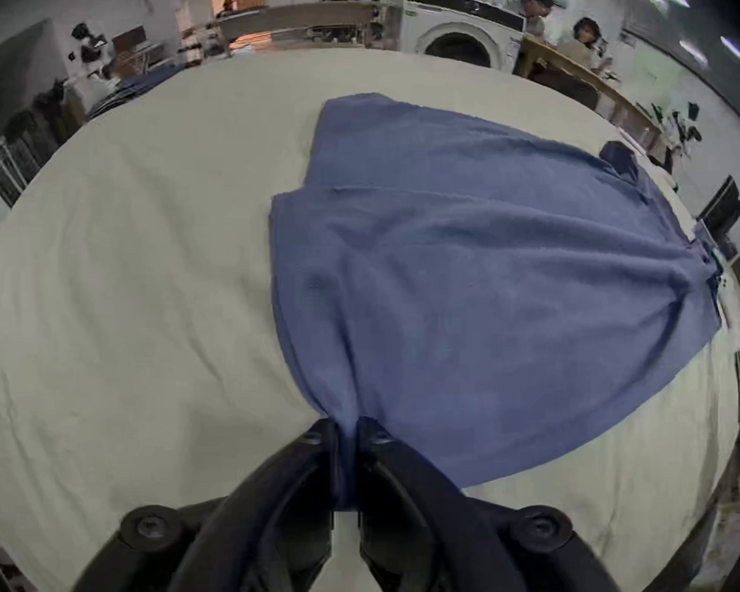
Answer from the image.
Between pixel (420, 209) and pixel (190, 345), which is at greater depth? Of pixel (420, 209) and pixel (190, 345), the one with the larger depth is pixel (420, 209).
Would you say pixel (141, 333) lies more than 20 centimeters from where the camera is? No
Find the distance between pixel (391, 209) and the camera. Pixel (391, 209) has a depth from the camera of 18.9 centimeters.
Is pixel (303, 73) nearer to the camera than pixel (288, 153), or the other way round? Of pixel (288, 153) and pixel (303, 73), the shallower in depth is pixel (288, 153).
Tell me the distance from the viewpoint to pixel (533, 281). The distance from the camera to pixel (533, 281) is 18.4 centimeters.
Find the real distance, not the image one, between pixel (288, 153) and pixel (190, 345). A straight line from pixel (288, 153) to pixel (190, 345) would be 16.6 centimeters long.
